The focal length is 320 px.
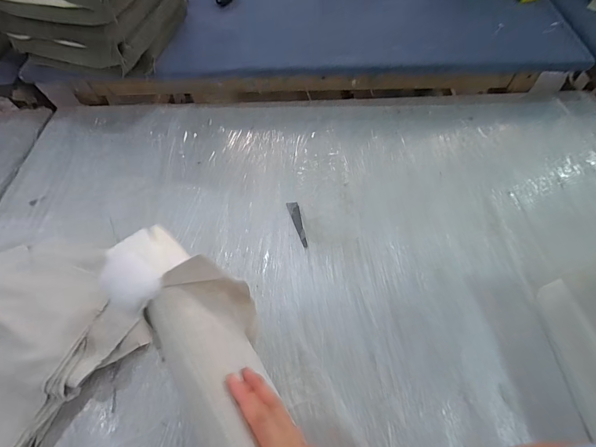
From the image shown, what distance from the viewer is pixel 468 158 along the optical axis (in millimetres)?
1019

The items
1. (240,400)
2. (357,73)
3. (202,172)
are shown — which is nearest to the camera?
(240,400)

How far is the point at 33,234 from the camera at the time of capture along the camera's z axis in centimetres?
93.4

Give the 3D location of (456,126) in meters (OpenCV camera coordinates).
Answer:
(0.545, -0.335, 1.098)

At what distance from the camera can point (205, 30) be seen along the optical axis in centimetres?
127.6

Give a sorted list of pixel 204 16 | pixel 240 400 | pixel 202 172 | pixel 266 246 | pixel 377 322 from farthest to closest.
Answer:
pixel 204 16
pixel 202 172
pixel 266 246
pixel 377 322
pixel 240 400

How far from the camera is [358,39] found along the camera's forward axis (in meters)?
1.335

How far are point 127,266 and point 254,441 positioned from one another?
9.12 inches

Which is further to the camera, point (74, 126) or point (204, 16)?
point (204, 16)

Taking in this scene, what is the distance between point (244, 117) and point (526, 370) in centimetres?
111.3

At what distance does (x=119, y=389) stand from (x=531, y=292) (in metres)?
0.994

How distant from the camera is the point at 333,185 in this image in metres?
0.983

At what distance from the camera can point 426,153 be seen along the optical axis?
1034mm

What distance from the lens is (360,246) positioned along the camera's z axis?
0.877 meters

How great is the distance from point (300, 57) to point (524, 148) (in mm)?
879

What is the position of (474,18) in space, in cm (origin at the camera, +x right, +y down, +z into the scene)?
(72.8, -84.5, 131.1)

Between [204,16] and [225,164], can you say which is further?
[204,16]

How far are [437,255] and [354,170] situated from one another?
1.165 feet

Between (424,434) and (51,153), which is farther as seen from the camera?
(51,153)

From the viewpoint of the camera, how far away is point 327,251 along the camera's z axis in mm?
874

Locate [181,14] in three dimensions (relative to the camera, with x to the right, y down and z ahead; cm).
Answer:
(-44.9, -80.4, 122.3)

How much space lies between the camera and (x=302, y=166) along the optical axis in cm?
103.2

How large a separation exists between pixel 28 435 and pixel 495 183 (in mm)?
1305
